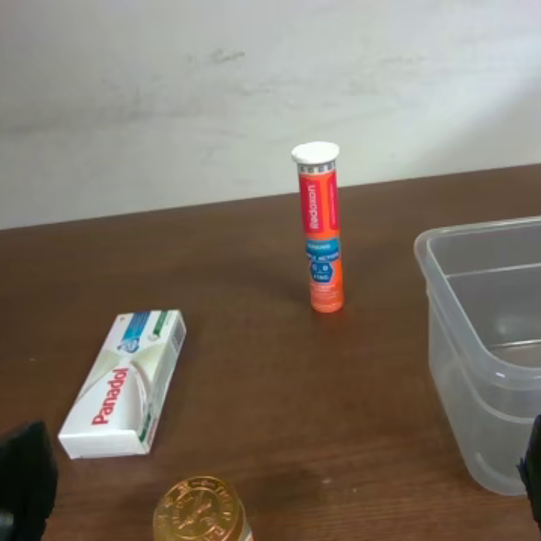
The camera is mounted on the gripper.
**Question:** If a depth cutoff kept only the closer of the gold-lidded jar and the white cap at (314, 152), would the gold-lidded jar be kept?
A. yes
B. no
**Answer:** A.

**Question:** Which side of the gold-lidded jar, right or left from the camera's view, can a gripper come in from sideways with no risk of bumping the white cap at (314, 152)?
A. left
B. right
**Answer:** A.

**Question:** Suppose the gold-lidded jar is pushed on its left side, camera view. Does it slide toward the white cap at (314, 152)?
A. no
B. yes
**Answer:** B.

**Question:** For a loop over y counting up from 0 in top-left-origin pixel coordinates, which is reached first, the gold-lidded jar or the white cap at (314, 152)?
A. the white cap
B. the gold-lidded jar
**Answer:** A.

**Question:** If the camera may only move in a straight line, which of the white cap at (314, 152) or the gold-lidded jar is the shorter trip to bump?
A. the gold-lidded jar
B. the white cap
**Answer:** A.

